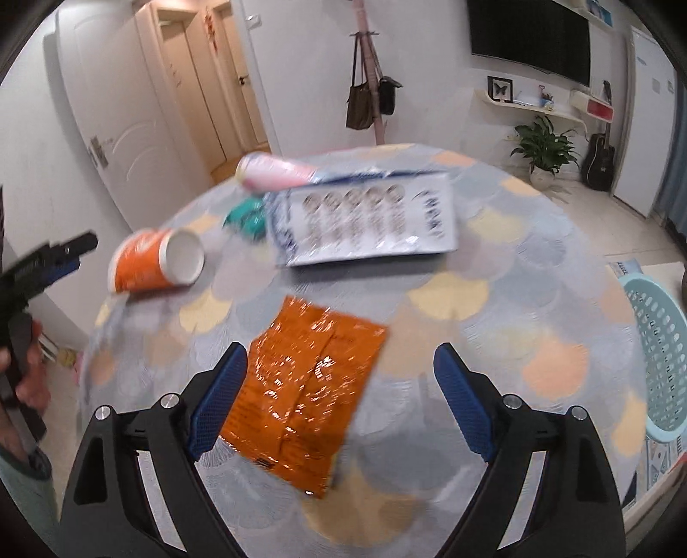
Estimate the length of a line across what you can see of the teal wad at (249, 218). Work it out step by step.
True size ≈ 4.0 cm
Endpoints: (241, 234), (262, 198)
Size in pixels = sqrt((262 - 241)^2 + (234 - 198)^2) = 42 px
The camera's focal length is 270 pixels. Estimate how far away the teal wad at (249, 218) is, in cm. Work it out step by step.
Distance = focal length * true size / size in pixels = 270 * 4.0 / 42 = 25.7 cm
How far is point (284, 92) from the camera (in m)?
1.26
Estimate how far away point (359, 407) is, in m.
0.13
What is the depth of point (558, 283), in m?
0.15
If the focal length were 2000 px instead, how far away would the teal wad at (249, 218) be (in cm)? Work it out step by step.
Distance = focal length * true size / size in pixels = 2000 * 4.0 / 42 = 190.5 cm
